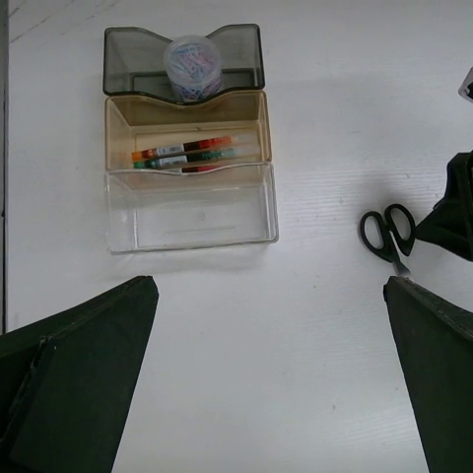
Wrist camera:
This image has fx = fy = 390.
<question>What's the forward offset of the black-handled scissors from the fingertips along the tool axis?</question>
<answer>18.6 cm.</answer>
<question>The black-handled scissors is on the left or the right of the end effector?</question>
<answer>Right.</answer>
